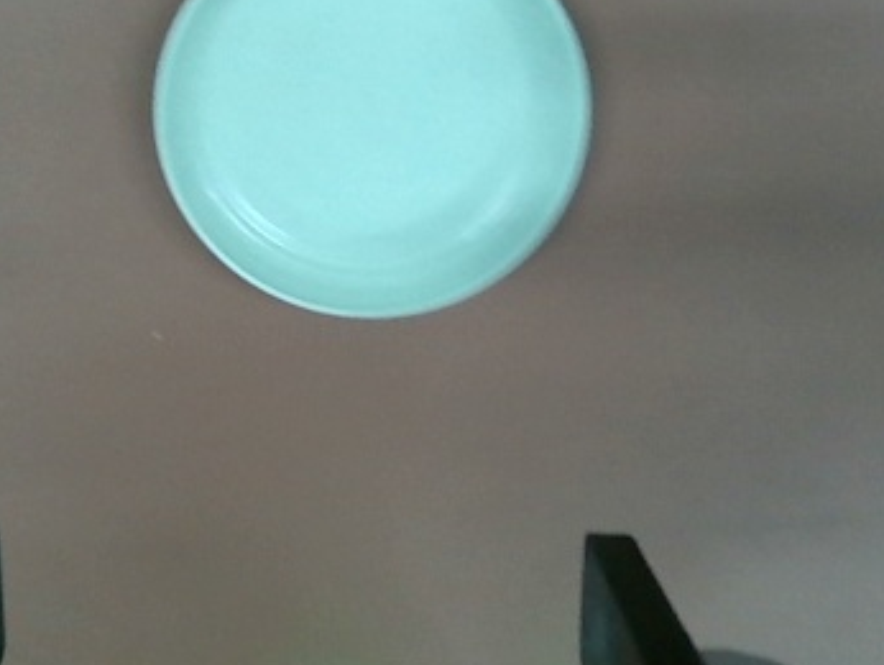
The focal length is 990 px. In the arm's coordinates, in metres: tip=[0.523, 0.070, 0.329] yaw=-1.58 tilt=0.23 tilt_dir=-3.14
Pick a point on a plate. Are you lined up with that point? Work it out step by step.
Plate: at (374, 101)
Spot straight below the gripper: (334, 91)
Error right in the image ~ 0.019 m
Error up in the image ~ -0.005 m
Image right, in the arm's axes = (cos(yaw), sin(yaw)) = (cos(-1.58), sin(-1.58)) = (-0.009, -1.000)
Image up, in the arm's axes = (-sin(yaw), cos(yaw)) = (1.000, -0.009)
Move = error right * image right + error up * image up = 0.019 * (-0.009, -1.000) + (-0.005) * (1.000, -0.009) = (-0.005, -0.019) m
New position = tip + move = (0.523, 0.070) + (-0.005, -0.019) = (0.518, 0.051) m
Distance to move = sqrt((-0.005)**2 + (-0.019)**2) = 0.01965 m
Lined up (within 0.02 m)? 0.01965 < 0.02, so yes
